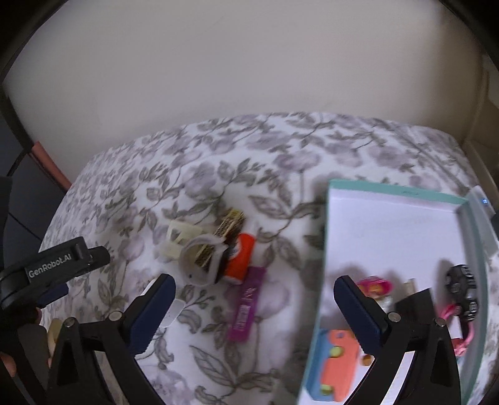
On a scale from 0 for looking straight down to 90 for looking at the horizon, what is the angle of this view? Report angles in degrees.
39°

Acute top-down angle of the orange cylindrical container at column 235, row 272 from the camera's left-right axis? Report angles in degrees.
75°

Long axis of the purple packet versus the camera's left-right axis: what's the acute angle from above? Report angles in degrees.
74°

